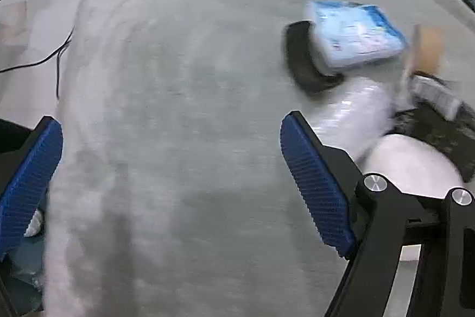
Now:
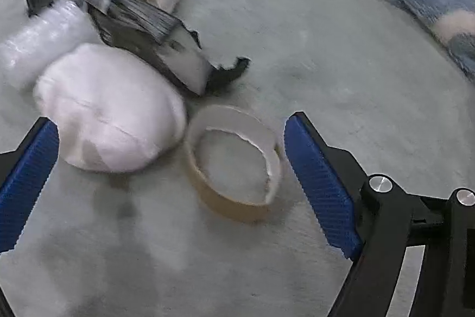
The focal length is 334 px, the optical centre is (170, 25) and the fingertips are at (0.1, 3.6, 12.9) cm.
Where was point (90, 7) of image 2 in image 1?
[425, 106]
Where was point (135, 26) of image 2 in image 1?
out of view
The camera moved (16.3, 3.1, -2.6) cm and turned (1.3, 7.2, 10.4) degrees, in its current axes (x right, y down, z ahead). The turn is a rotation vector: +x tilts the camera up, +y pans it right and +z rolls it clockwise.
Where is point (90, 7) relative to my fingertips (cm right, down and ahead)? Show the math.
Same point in image 1: (425, 106)
Lens distortion: too large to triangulate
Estimated depth ≈ 17.5 cm
Right of the camera = (x − centre x) × depth ÷ focal length = (90 − 170) × 17.5 ÷ 334 = -4.2 cm
Down from the camera = (y − centre y) × depth ÷ focal length = (7 − 25) × 17.5 ÷ 334 = -0.9 cm
From the fingertips = (right, down, depth) − fingertips = (-4.2, -0.9, 17.5) − (0.1, 3.6, 12.9) = (-4.3, -4.5, 4.6) cm
Between the fingers? no
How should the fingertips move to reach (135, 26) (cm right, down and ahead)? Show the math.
Same point in image 1: out of view, so can't triangulate
Estimated depth ≈ 15.0 cm
Right of the camera = (x − centre x) × depth ÷ focal length = (135 − 170) × 15.0 ÷ 334 = -1.6 cm
Down from the camera = (y − centre y) × depth ÷ focal length = (26 − 25) × 15.0 ÷ 334 = 0.0 cm
From the fingertips = (right, down, depth) − fingertips = (-1.6, 0.0, 15.0) − (0.1, 3.6, 12.9) = (-1.7, -3.6, 2.1) cm
Between the fingers? no
